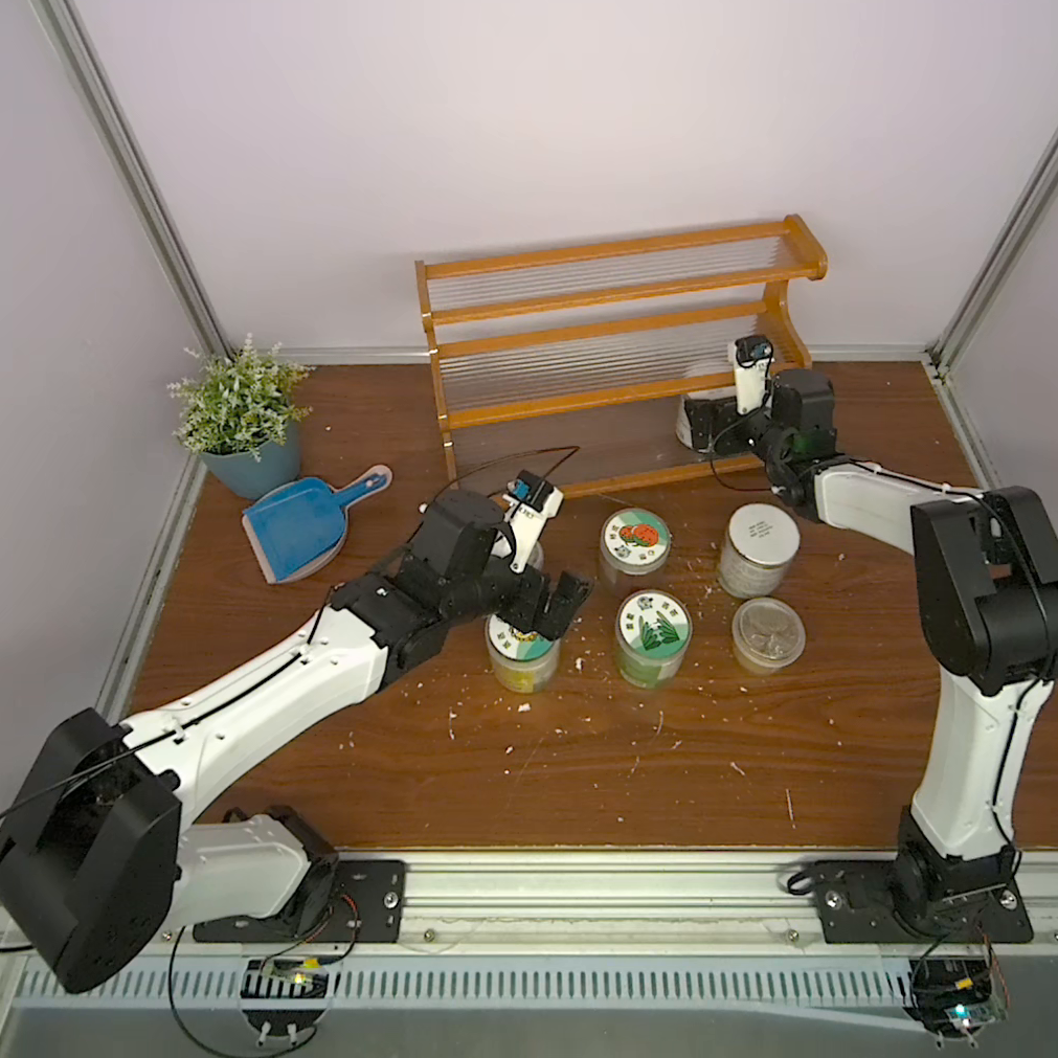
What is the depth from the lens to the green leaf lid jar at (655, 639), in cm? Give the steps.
True size ≈ 11.2 cm
Edge pixels: (655, 589), (655, 689)
Apparent size = 689 − 589 = 100 px
Focal length ≈ 760 px
Depth = focal length × true size / apparent size = 760 × 11.2 / 100 = 85.1 cm
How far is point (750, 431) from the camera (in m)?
0.899
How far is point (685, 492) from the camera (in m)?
1.067
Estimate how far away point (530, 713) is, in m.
0.872
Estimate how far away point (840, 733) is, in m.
0.857
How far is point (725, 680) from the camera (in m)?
0.898
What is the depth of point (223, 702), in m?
0.484
